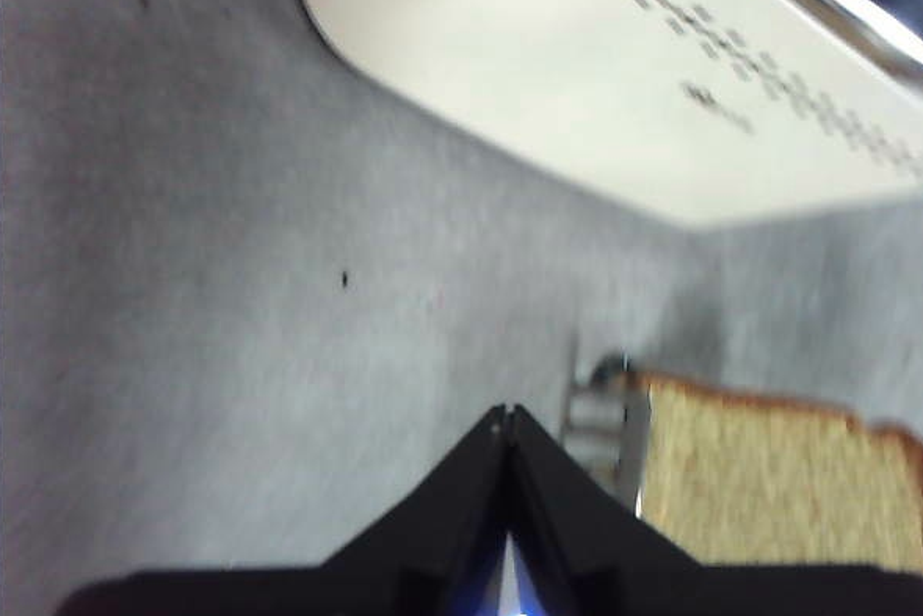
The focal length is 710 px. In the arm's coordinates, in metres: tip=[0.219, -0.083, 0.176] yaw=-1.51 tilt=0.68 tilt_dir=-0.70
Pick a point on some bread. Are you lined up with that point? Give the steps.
Bread: pixel (754, 478)
Spot straight below the gripper: (299, 400)
Error right in the picture ≈ 0.179 m
Error up in the picture ≈ -0.036 m
Picture right, in the arm's axes = (cos(yaw), sin(yaw)) = (cos(-1.51), sin(-1.51)) = (0.061, -0.998)
Picture up, in the arm's axes = (-sin(yaw), cos(yaw)) = (0.998, 0.061)
Move = error right · picture right + error up · picture up = 0.179 · (0.061, -0.998) + (-0.036) · (0.998, 0.061) = (-0.025, -0.181) m
Target = tip + move = (0.219, -0.083) + (-0.025, -0.181) = (0.194, -0.264) m
Length of the move = √((-0.025)² + (-0.181)²) = 0.183 m
Lined up (within 0.02 m)? 0.183 ≥ 0.02, so no
